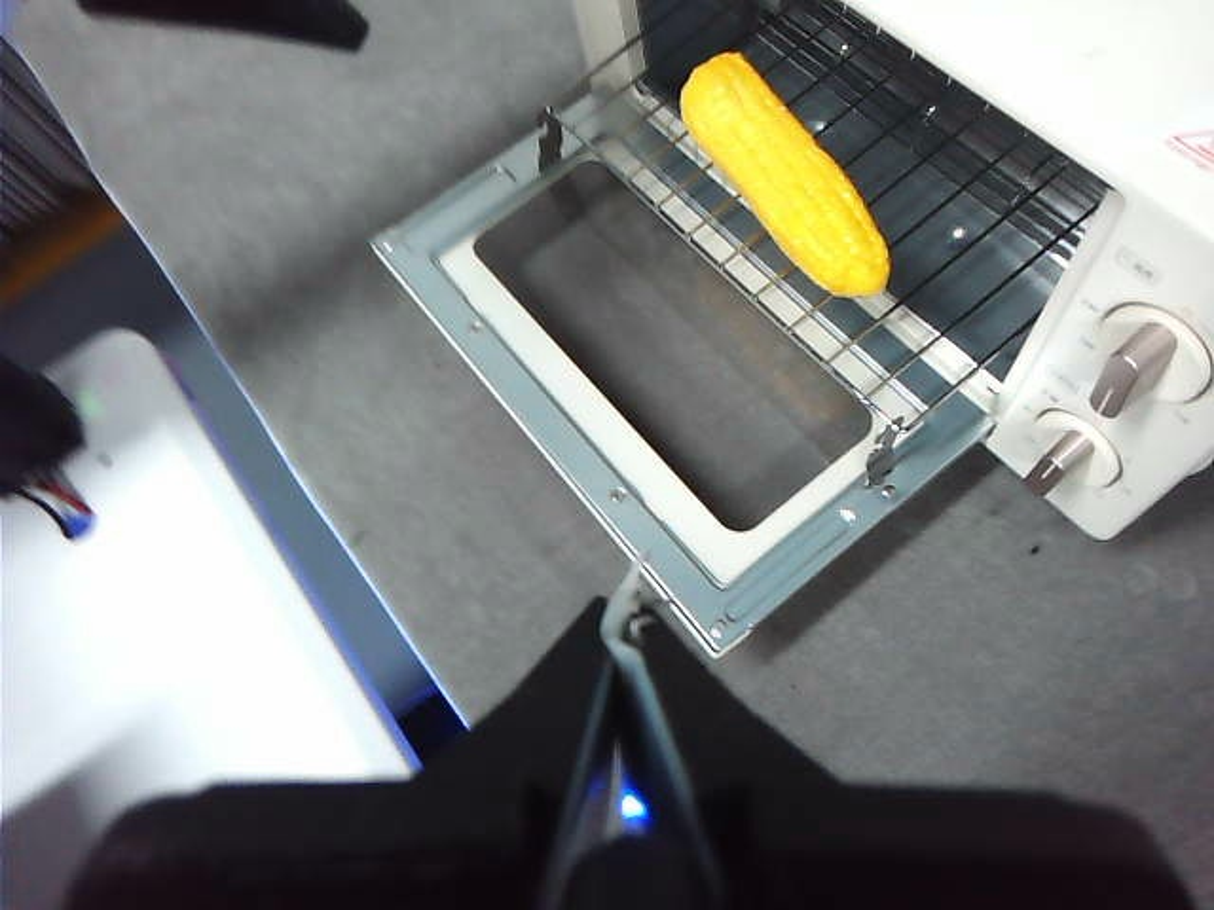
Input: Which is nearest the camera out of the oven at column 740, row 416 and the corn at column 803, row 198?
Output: corn
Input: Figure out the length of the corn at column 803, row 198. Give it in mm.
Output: 130
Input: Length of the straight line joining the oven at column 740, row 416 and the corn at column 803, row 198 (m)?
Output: 0.123
